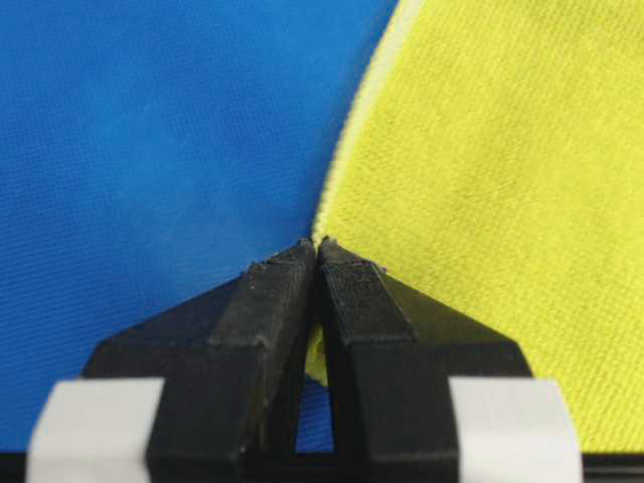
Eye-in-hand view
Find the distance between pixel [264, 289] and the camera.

Approx. 10.9 cm

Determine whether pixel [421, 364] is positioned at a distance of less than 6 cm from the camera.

No

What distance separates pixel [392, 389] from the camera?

Approx. 7.9 cm

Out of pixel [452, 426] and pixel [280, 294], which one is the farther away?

Pixel [280, 294]

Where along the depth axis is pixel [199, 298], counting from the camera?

Approx. 11.5 cm

